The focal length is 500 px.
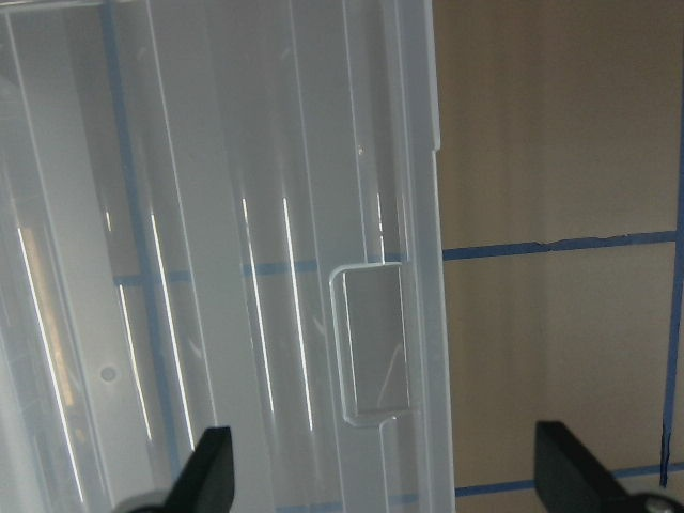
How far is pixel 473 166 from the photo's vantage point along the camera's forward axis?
421 mm

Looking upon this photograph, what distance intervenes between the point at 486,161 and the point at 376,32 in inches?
5.46

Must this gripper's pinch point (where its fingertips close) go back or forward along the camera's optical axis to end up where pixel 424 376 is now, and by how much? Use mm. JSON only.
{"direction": "forward", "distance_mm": 93}

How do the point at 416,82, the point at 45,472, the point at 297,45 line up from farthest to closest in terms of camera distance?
1. the point at 45,472
2. the point at 297,45
3. the point at 416,82

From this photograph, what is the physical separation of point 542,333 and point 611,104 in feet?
0.682

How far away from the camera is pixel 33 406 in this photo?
0.435m

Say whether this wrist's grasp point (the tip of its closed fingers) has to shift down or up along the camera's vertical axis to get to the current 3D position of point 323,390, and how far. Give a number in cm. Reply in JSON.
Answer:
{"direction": "down", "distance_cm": 6.5}

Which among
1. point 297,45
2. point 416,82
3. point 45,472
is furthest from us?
point 45,472

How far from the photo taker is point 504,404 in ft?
1.538

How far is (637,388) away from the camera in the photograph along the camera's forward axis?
1.556ft

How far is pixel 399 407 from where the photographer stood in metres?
0.462

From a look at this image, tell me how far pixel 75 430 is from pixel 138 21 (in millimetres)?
351

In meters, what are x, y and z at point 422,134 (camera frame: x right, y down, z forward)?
(0.035, -0.055, 0.224)

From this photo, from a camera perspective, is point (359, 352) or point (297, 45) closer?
point (297, 45)

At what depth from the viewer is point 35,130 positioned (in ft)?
1.282

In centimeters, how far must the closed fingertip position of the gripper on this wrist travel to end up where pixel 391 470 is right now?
34.9

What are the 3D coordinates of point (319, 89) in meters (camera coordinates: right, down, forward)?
(-0.020, -0.135, 0.400)

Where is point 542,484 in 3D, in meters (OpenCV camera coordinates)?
(0.056, 0.065, 0.140)

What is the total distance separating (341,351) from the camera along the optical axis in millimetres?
447

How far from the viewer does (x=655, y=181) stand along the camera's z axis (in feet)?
1.423

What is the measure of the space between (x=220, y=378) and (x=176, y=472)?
0.103m

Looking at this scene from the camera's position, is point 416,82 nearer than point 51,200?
Yes

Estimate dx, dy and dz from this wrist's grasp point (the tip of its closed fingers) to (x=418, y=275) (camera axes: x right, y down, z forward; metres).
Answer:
(0.024, -0.049, 0.079)

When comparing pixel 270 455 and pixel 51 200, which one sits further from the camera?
pixel 270 455

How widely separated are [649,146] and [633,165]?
0.020m

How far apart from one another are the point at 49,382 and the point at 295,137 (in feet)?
0.989

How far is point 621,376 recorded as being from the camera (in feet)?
1.544
